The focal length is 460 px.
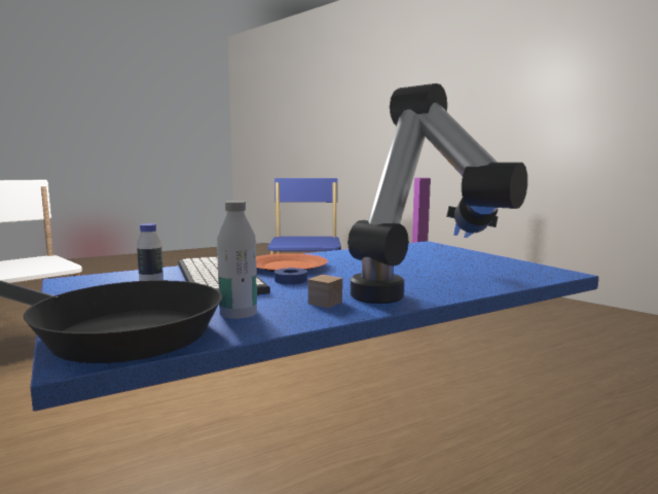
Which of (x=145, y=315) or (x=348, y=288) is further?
(x=348, y=288)

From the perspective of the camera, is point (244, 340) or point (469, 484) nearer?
point (244, 340)

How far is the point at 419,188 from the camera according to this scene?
271.7cm

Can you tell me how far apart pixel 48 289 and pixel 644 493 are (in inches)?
64.41

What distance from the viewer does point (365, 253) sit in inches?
30.62

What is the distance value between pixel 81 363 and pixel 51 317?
0.13 meters

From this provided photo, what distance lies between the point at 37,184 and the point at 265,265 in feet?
6.18

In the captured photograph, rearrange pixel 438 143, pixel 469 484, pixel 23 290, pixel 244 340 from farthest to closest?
pixel 469 484 > pixel 438 143 > pixel 23 290 > pixel 244 340

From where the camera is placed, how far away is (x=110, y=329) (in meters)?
0.63

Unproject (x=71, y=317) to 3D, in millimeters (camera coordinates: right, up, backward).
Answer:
(-361, -99, -651)

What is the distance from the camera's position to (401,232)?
776 mm

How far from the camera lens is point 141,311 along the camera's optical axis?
71.2 cm

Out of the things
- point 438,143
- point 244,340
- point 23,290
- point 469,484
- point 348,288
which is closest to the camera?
point 244,340

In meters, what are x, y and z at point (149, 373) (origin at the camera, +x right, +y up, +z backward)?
(-0.208, -0.146, -0.538)

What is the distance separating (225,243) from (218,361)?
177 mm

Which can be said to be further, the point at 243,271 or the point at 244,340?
the point at 243,271

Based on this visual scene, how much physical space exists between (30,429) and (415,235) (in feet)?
6.79

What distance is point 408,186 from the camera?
79.7 centimetres

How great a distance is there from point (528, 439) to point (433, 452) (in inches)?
13.95

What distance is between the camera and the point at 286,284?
89.3 centimetres

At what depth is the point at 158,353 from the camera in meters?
0.55

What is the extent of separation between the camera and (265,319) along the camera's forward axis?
2.262 feet

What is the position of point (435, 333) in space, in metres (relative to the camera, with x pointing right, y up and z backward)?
(0.600, -0.490, -2.620)
